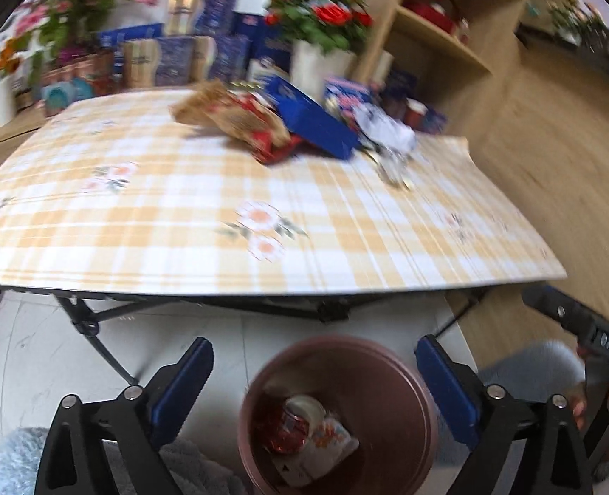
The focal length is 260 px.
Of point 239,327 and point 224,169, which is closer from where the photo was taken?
point 224,169

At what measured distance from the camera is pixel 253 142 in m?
0.285

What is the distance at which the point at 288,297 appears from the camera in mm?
184

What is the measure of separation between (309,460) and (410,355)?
0.490 m

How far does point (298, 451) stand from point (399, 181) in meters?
0.506

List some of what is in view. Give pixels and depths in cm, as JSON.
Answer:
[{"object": "brown bin", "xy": [393, 400], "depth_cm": 34.3}, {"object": "flowered paper cup", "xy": [330, 442], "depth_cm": 40.8}, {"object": "red wrapper", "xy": [283, 428], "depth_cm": 42.0}]

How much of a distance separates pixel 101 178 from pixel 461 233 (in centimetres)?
45.9

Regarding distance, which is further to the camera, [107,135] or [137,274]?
[107,135]

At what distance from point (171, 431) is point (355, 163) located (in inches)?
14.95

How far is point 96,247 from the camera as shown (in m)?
0.160

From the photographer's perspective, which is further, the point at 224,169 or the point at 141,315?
the point at 141,315

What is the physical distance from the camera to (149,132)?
1.006ft

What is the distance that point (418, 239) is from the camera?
0.904ft

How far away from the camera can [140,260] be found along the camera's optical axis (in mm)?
165

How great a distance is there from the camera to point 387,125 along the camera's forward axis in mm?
377

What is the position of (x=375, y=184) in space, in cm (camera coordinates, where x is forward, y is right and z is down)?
(34.1, 9.6, -8.7)

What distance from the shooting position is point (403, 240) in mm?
265

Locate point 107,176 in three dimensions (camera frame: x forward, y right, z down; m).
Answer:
(0.220, -0.217, -0.082)
